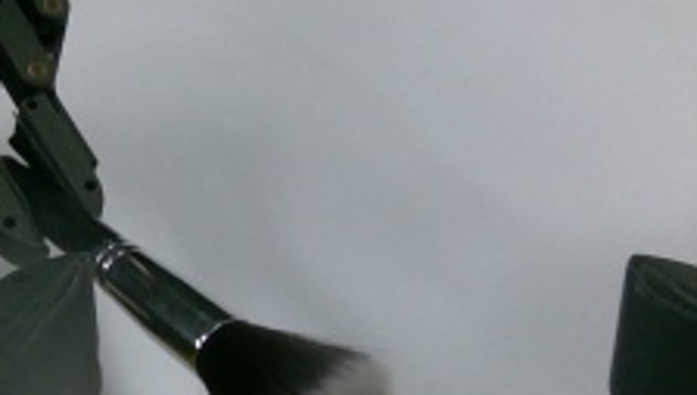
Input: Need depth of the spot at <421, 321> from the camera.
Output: 248 mm.
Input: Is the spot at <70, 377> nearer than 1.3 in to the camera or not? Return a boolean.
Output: False
